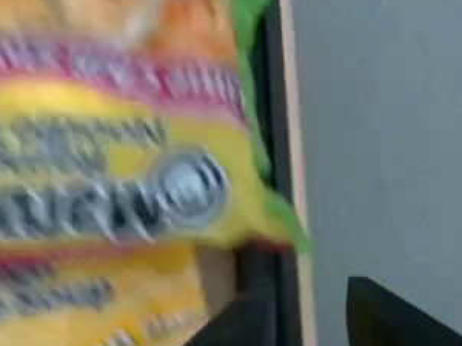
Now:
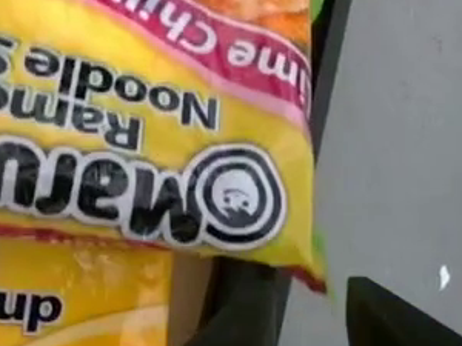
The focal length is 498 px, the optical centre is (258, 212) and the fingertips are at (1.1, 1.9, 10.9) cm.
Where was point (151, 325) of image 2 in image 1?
[187, 286]
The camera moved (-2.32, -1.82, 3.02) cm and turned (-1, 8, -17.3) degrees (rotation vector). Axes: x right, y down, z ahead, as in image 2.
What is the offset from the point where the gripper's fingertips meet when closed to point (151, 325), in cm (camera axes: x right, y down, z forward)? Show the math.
In image 1: (187, 286)
Lens distortion: small
Corrected for the turn = (187, 286) rotated by (1, -8, 17.3) degrees = (97, 244)
Shift in y = 244 - 325 = -81 px
Pixels from centre = 244 - 212 = 32 px
Depth = (focal length × move down - pixels from centre × move ahead) / shift = (498 × (-1.82) - 32 × 3.02) / (-81) = (-906.36 - 96.64) / (-81) = -1003 / (-81) = 12.4 cm
Right of the camera = (x - centre x) × depth / focal length = (151 - 258) × 12.4 / 498 = -2.7 cm
Down from the camera = (y - centre y) × depth / focal length = (325 - 212) × 12.4 / 498 = 2.8 cm
From the fingertips = (right, down, depth) - fingertips = (-2.7, 2.8, 12.4) - (1.1, 1.9, 10.9) = (-3.8, 0.9, 1.5) cm
Would closing now pinch that exact spot? maybe
